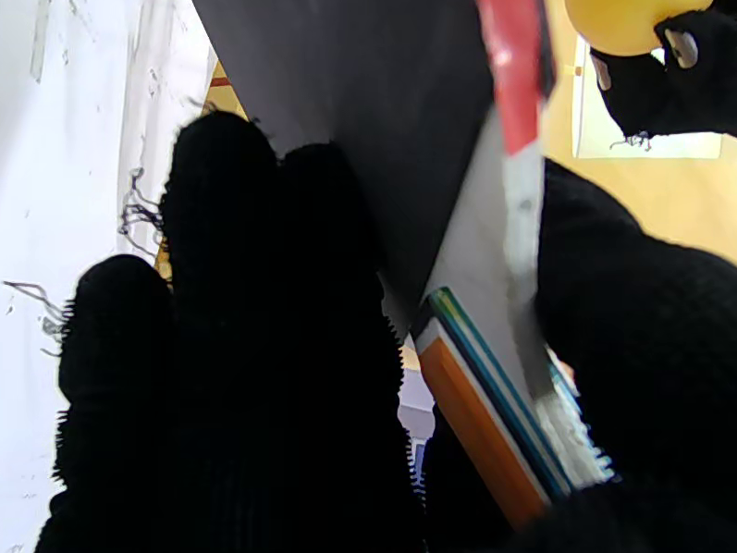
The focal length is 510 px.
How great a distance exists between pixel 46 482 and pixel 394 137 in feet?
1.18

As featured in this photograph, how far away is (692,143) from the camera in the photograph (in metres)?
0.57

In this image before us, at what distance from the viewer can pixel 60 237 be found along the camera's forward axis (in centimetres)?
29.8

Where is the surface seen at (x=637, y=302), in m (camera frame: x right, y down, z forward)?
(0.033, 0.003, 0.063)

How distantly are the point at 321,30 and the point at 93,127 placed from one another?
288 millimetres

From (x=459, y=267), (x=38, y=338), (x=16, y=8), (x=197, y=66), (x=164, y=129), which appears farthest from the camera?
(x=197, y=66)

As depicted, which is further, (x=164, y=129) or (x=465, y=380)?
(x=164, y=129)

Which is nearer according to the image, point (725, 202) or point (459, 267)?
point (459, 267)

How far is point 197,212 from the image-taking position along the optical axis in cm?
8.2

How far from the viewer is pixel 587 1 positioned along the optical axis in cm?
15.3

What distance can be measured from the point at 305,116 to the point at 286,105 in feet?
0.04

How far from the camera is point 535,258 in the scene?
0.244ft

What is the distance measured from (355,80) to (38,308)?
0.28m

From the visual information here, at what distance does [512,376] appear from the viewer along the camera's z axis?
0.261 feet

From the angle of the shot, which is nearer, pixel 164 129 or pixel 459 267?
pixel 459 267

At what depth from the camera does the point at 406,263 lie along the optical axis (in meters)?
0.09

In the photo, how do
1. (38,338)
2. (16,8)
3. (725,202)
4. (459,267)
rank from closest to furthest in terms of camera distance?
(459,267), (16,8), (38,338), (725,202)

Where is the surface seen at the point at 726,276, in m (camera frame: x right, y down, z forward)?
(0.043, 0.000, 0.062)

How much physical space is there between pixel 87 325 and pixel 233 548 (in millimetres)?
47

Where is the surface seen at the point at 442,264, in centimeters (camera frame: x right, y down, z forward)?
(1.2, -0.2, 8.3)

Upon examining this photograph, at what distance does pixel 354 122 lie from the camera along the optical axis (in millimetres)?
90

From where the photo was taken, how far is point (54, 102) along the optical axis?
0.27 m

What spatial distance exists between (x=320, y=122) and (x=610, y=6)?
0.10m
